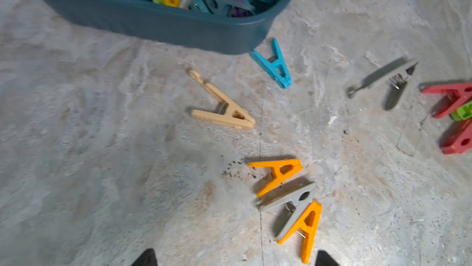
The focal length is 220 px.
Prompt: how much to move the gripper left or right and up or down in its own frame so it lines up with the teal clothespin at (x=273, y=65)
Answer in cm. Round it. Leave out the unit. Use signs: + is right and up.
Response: (4, 4)

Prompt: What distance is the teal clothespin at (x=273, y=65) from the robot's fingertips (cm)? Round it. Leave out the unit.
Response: 17

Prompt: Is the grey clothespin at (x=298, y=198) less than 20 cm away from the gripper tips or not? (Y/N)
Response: Y

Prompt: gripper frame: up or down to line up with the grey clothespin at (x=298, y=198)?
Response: down

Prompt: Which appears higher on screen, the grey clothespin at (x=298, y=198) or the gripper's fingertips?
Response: the grey clothespin at (x=298, y=198)

